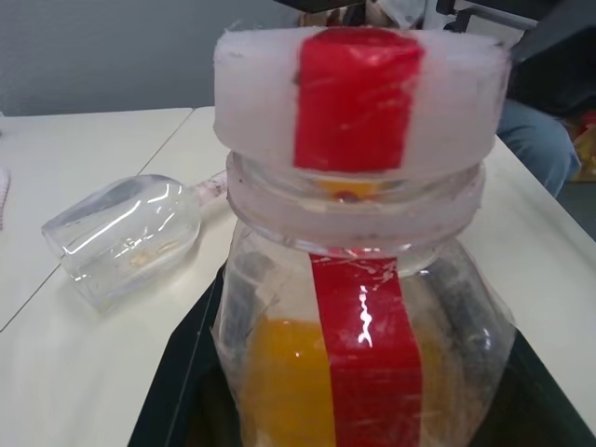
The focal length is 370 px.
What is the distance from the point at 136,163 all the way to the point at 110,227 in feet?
0.737

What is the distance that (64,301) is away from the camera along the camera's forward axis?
0.246 meters

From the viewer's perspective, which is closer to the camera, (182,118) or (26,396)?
(26,396)

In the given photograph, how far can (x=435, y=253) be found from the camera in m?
0.065

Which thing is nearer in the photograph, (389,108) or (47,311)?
(389,108)

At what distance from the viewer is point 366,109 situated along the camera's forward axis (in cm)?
6.0

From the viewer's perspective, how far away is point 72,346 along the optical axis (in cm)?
21.5

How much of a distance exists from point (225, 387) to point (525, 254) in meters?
0.250

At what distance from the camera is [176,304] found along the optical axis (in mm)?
236

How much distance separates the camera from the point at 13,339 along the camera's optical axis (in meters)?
0.223

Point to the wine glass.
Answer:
[121,238]

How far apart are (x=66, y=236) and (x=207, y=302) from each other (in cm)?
18.6

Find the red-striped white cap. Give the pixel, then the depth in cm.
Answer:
(358, 99), 6.0 cm

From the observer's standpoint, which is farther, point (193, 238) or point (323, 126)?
point (193, 238)

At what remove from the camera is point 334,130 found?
0.062 meters

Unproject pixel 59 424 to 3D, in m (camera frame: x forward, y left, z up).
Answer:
(0.177, 0.117, -0.096)

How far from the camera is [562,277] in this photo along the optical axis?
0.752 feet

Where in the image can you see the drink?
[284,372]

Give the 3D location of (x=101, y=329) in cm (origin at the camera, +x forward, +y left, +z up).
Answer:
(22.4, 12.2, -6.3)

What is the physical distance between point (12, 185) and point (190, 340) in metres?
0.451
